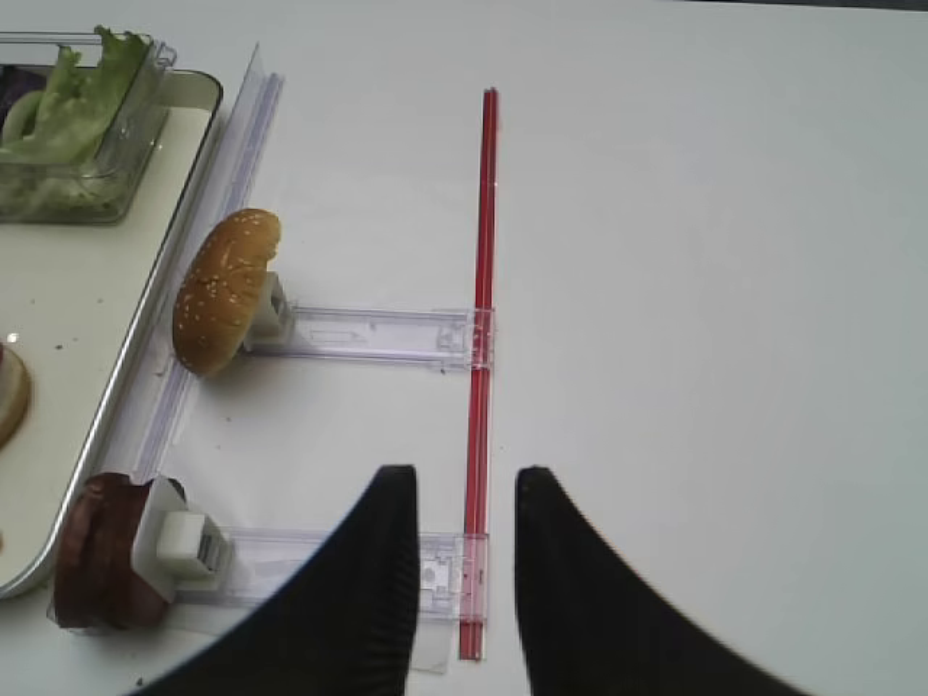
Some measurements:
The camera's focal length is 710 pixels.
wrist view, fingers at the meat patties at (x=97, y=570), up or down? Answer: Down.
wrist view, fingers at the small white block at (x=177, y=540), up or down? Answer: Down.
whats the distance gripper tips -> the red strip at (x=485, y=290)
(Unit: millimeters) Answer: 312 mm.
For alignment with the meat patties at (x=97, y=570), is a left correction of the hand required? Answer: Yes.
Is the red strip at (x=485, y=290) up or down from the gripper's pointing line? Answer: Down.
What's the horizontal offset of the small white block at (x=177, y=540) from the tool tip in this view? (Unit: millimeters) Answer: Left: 117 mm.
